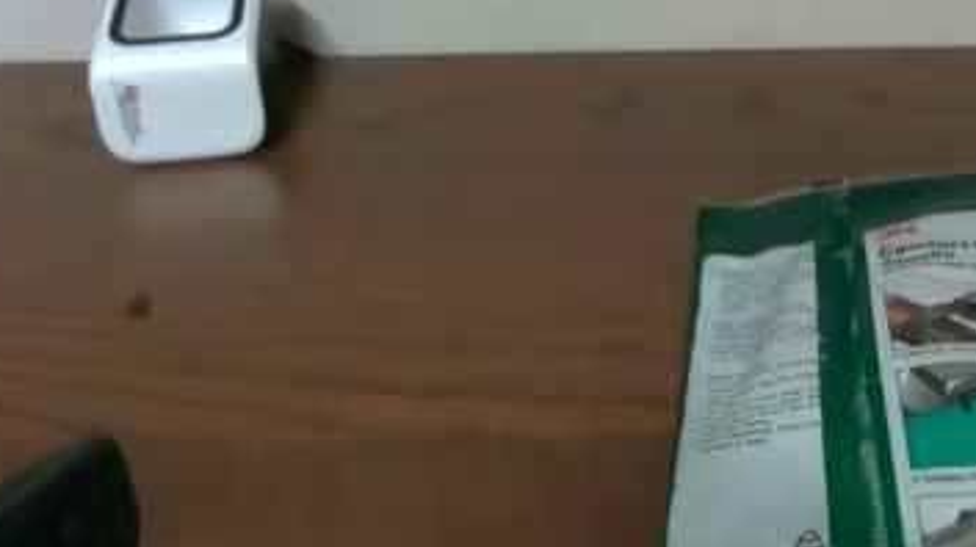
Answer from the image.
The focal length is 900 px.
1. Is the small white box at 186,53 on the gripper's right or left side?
left
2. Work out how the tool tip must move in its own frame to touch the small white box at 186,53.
20.8 centimetres left / 6.6 centimetres down / 39.1 centimetres forward
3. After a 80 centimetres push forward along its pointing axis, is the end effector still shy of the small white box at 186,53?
no
